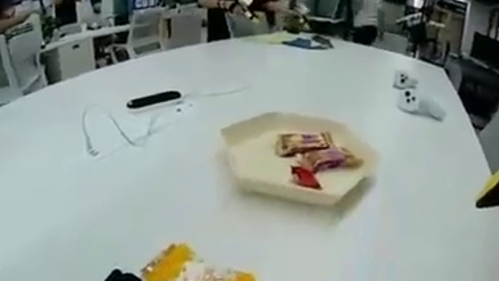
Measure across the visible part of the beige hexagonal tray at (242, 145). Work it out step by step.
Physical size: about 21.4 cm
Edges: (225, 147), (375, 169)
Apparent size = sqrt((375 - 225)^2 + (169 - 147)^2) = 152 px
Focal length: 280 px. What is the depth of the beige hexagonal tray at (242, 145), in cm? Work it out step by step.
Distance from the camera = focal length * physical size / apparent size = 280 * 21.4 / 152 = 39.4 cm
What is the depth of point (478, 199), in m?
0.178
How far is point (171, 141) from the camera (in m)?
0.420
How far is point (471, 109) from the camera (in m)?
2.231
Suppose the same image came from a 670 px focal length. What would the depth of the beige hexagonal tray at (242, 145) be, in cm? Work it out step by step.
Distance from the camera = focal length * physical size / apparent size = 670 * 21.4 / 152 = 94.3 cm
